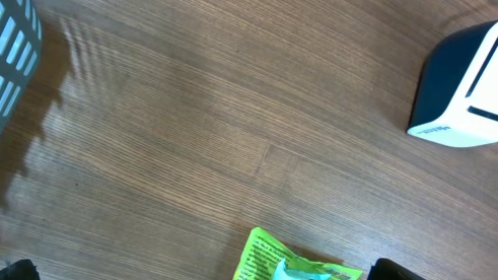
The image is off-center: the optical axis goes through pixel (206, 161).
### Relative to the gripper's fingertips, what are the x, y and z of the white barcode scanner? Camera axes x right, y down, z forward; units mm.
(264, -94, 228)

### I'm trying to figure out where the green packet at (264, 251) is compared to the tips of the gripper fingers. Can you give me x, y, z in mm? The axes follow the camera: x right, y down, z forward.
(60, 58, 240)

